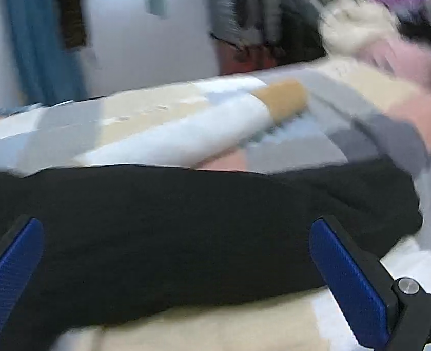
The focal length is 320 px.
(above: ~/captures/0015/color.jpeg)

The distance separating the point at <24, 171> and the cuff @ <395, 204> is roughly 585 mm.
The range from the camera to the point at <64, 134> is 610 mm.
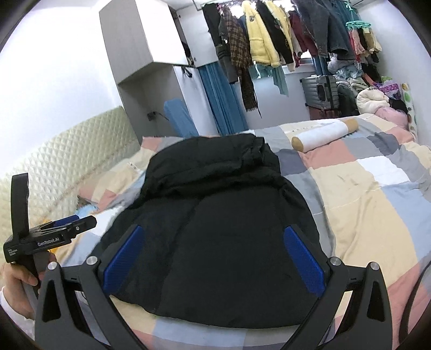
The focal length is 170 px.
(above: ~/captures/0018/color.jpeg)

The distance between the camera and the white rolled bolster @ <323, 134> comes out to 553 mm.
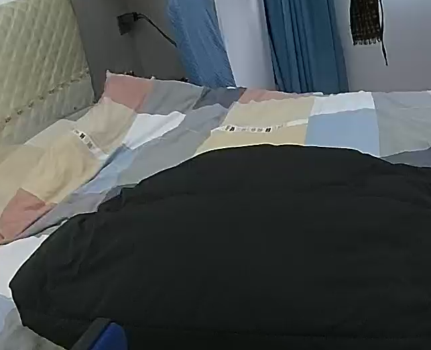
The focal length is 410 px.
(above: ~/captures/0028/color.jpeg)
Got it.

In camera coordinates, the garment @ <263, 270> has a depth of 346 mm.
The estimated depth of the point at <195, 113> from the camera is 1203 mm.
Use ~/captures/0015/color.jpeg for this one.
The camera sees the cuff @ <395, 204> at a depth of 333 mm.
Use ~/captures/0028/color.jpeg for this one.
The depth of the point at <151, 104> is 1270 mm.
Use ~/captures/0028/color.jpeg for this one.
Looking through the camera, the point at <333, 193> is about 413 mm away.
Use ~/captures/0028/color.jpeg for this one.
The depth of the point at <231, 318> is 327 mm.
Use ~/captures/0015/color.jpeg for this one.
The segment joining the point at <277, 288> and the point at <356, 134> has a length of 362 mm.
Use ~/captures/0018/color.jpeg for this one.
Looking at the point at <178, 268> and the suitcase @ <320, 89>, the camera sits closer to the point at <178, 268>.
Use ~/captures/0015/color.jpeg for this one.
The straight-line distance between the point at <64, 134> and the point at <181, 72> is 1728 mm.
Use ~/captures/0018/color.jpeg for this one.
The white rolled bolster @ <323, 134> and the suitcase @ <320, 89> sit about 1365 mm from each other.
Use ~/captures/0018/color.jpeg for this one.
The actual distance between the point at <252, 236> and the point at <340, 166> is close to 394 mm.
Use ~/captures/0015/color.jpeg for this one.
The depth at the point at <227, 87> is 773 mm.
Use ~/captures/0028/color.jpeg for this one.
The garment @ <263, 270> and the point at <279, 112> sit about 780 mm from each other.
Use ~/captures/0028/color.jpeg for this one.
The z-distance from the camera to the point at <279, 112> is 1076 mm.
